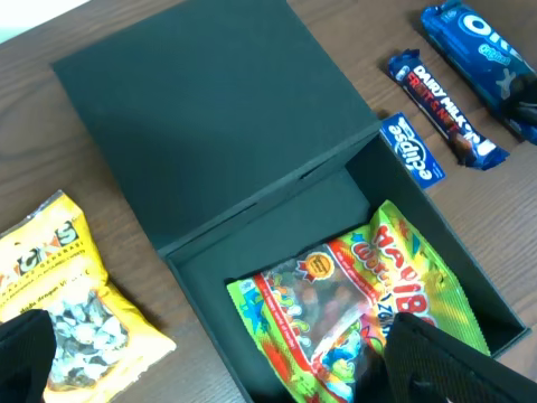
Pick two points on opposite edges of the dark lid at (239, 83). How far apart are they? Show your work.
Physical size ≈ 19.5 cm
Edges: (108, 160), (315, 40)
Size in pixels = √((315 − 108)² + (160 − 40)²) = 239 px
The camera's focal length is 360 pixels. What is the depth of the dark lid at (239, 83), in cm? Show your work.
Distance from the camera = focal length × physical size ÷ size in pixels = 360 × 19.5 ÷ 239 = 29.4 cm
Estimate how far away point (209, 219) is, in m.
0.258
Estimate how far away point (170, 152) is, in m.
0.270
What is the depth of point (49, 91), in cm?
36.8
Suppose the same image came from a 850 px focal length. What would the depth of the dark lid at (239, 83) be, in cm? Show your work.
Distance from the camera = focal length × physical size ÷ size in pixels = 850 × 19.5 ÷ 239 = 69.4 cm
